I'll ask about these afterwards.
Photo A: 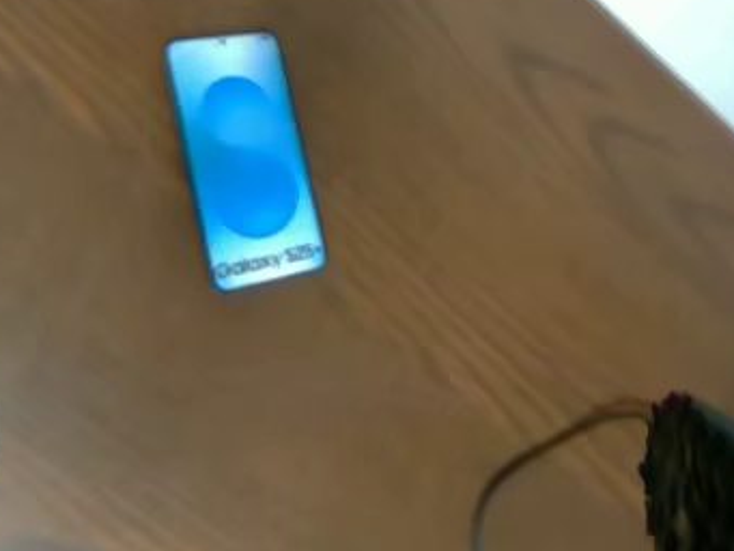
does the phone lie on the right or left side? left
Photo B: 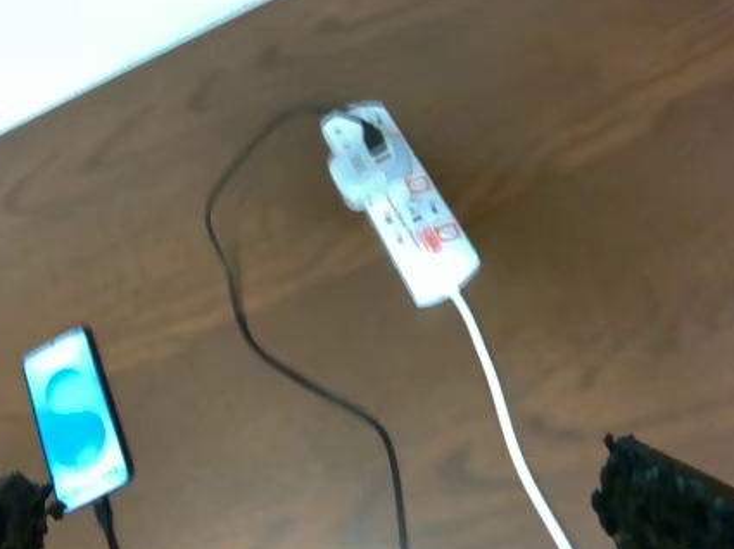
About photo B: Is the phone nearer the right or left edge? left
